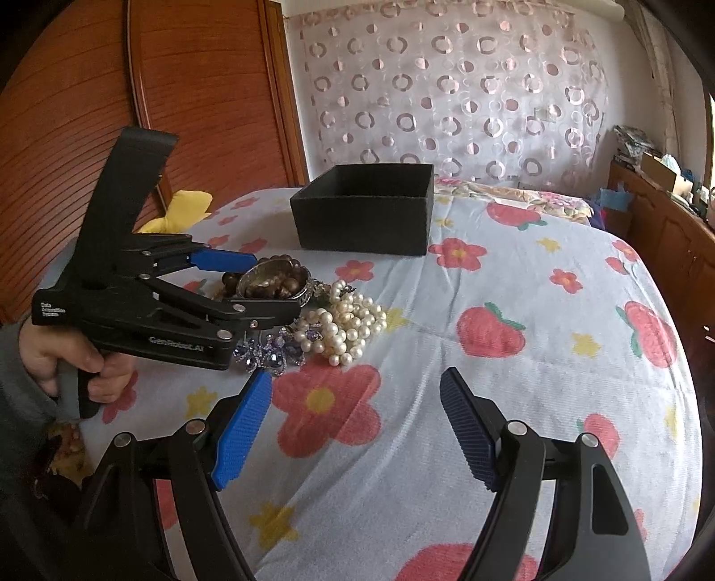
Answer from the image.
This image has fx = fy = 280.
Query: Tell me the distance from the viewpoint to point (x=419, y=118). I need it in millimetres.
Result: Roughly 1624 millimetres from the viewpoint.
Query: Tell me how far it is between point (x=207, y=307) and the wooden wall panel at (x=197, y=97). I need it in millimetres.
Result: About 1051 millimetres, straight-line.
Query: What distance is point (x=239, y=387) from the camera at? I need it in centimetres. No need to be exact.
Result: The camera is 16 centimetres from point (x=239, y=387).
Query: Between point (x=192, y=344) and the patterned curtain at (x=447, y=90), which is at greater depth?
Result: The more distant is the patterned curtain at (x=447, y=90).
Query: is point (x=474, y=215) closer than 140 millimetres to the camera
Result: no
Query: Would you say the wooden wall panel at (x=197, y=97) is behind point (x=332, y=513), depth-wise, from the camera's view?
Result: yes
